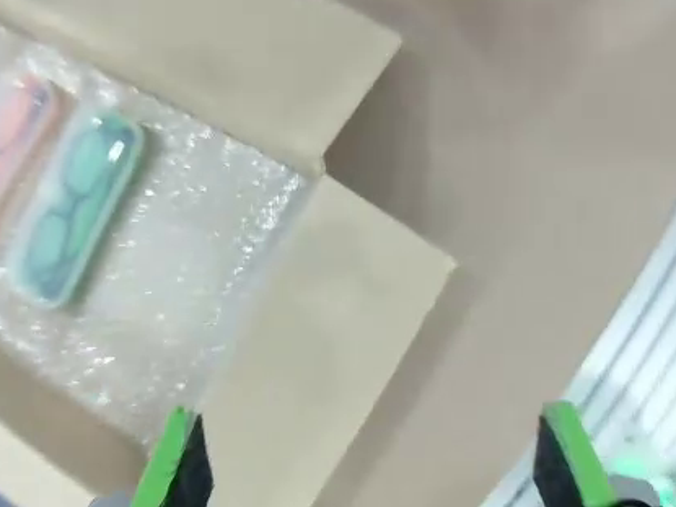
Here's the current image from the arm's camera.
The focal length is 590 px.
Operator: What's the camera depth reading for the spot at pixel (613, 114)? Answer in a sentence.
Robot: The spot at pixel (613, 114) lies at roughly 42 centimetres from the camera.
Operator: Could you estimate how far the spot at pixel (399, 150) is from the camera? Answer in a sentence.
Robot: From where the picture was taken, the spot at pixel (399, 150) is about 43 centimetres away.
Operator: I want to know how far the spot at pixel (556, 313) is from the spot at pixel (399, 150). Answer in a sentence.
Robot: The direct distance between the spot at pixel (556, 313) and the spot at pixel (399, 150) works out to 17 centimetres.
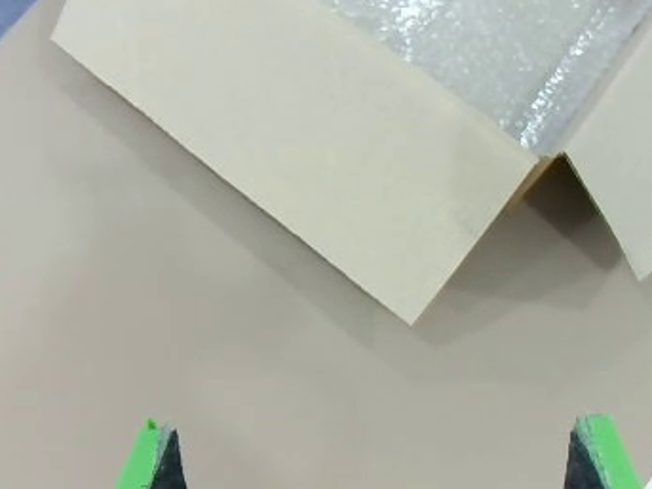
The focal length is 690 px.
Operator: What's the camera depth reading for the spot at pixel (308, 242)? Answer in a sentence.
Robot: The spot at pixel (308, 242) lies at roughly 43 centimetres from the camera.
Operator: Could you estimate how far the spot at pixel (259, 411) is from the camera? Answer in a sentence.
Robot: From where the picture was taken, the spot at pixel (259, 411) is about 44 centimetres away.
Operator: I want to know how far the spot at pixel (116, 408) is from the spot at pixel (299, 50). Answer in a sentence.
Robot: The direct distance between the spot at pixel (116, 408) and the spot at pixel (299, 50) works out to 26 centimetres.
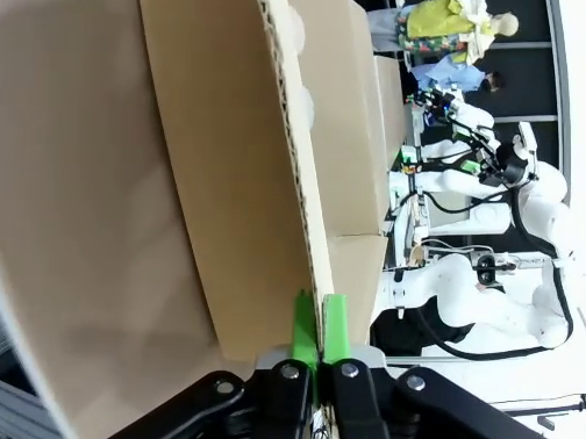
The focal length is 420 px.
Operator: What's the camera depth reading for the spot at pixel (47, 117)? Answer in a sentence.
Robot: The spot at pixel (47, 117) lies at roughly 18 centimetres from the camera.
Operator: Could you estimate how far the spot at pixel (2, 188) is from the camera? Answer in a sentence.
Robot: From where the picture was taken, the spot at pixel (2, 188) is about 16 centimetres away.
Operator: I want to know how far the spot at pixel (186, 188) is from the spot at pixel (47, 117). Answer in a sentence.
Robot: The direct distance between the spot at pixel (186, 188) and the spot at pixel (47, 117) works out to 10 centimetres.
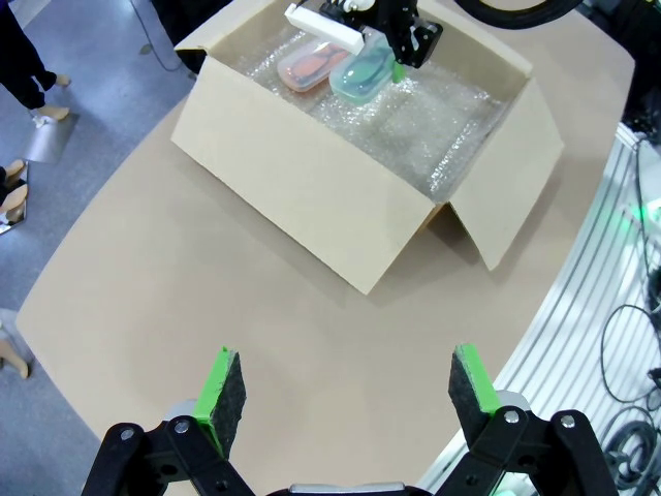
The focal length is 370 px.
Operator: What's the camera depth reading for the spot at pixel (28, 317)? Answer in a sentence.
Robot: The spot at pixel (28, 317) lies at roughly 44 centimetres from the camera.
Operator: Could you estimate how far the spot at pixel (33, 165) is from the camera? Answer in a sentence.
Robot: From where the picture was taken, the spot at pixel (33, 165) is about 140 centimetres away.
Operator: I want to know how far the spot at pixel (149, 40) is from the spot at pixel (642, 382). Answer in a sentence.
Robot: The direct distance between the spot at pixel (149, 40) and the spot at pixel (642, 382) works out to 234 centimetres.
